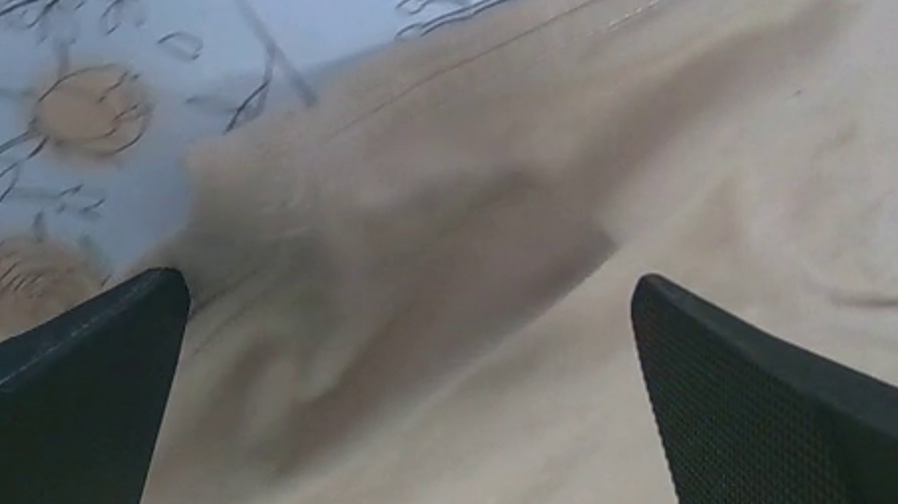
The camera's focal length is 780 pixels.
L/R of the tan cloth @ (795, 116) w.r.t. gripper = right
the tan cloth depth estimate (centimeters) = 17.5
